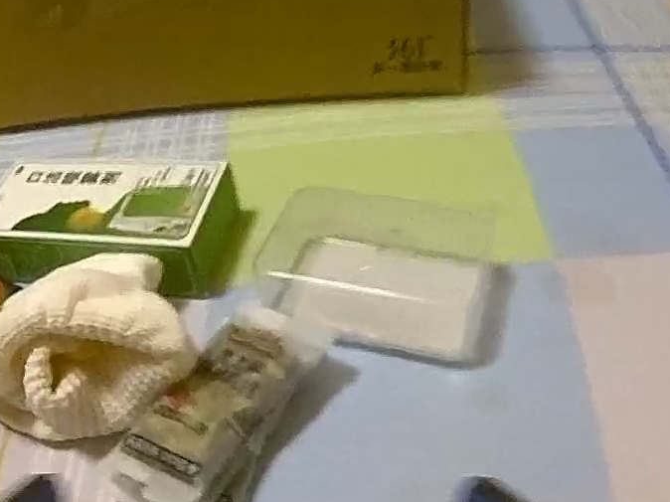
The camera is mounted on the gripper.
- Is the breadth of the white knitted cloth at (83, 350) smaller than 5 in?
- Yes.
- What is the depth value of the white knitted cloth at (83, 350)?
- 25.2 cm.
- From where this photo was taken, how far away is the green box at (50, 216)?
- 31.9 cm.
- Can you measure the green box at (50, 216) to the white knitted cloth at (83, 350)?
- 9.2 cm.
